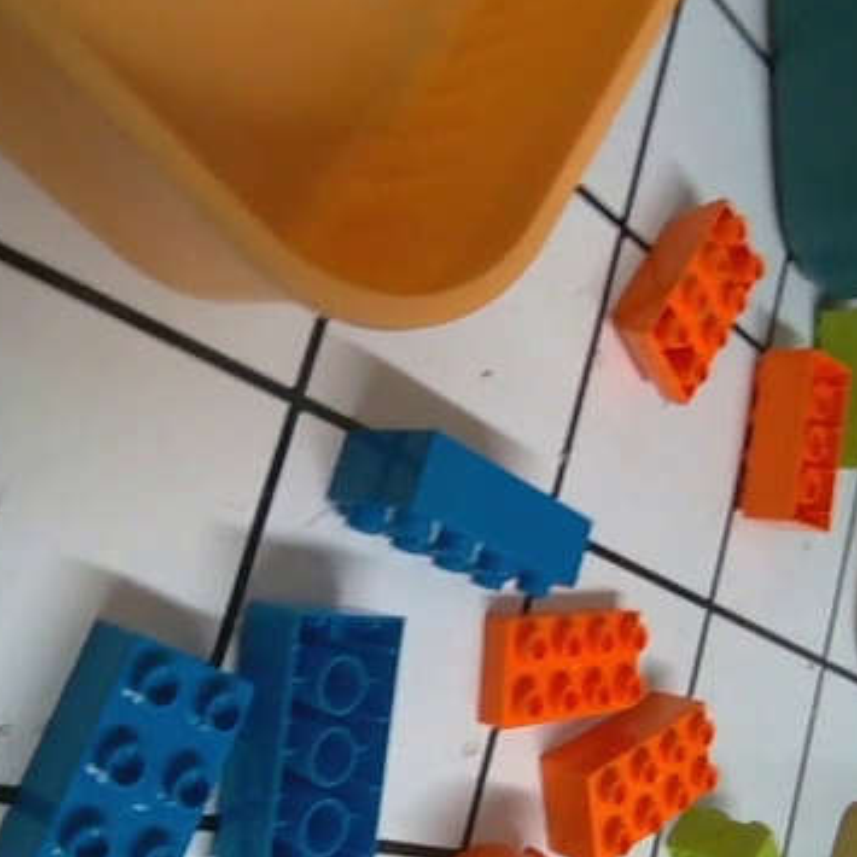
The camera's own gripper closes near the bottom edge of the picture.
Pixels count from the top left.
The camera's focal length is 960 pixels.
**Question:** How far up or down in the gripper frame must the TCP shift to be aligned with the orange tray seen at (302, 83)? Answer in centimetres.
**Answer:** 6.0 centimeters up

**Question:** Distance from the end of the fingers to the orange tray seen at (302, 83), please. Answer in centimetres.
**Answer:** 18.3 centimeters

